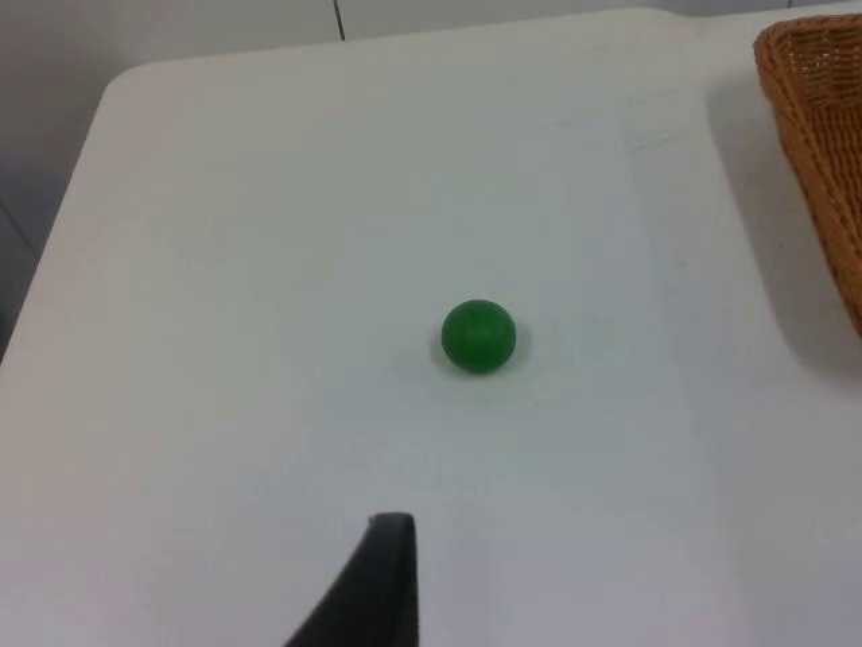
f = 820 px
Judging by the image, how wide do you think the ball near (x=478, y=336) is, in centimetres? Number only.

4.4

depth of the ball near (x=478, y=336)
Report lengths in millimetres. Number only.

470

